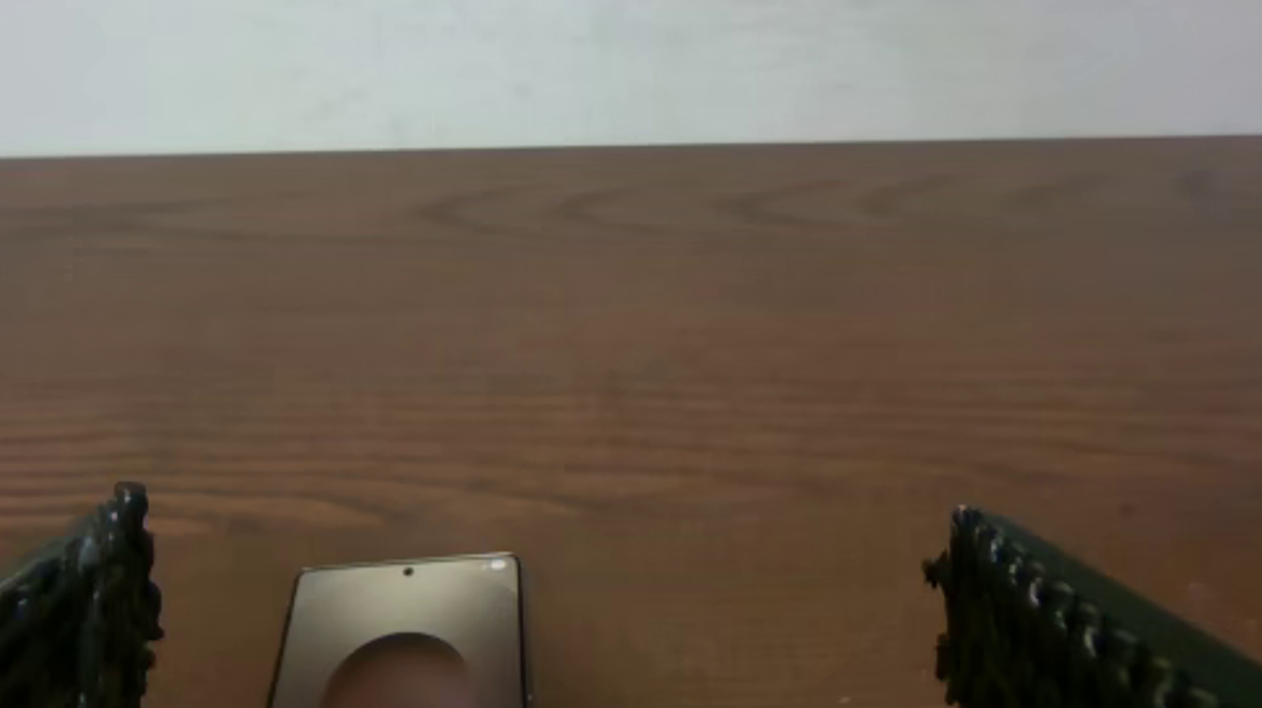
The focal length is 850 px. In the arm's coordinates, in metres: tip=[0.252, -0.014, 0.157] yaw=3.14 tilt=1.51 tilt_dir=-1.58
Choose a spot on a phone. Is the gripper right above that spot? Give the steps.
Phone: at (404, 628)
Where the gripper would land: below the image
Gap right in the image ~ -0.048 m
Gap up in the image ~ 0.110 m
Image right, in the arm's axes = (cos(yaw), sin(yaw)) = (cos(3.14), sin(3.14)) = (-1.000, 0.002)
Image up, in the arm's axes = (-sin(yaw), cos(yaw)) = (-0.002, -1.000)
Move = gap right * image right + gap up * image up = -0.048 * (-1.000, 0.002) + 0.110 * (-0.002, -1.000) = (0.048, -0.110) m
New position = tip + move = (0.252, -0.014) + (0.048, -0.110) = (0.300, -0.124) m
Length of the move = sqrt(0.048**2 + (-0.110)**2) = 0.120 m
Lined up (within 0.02 m)? 0.120 >= 0.02, so no
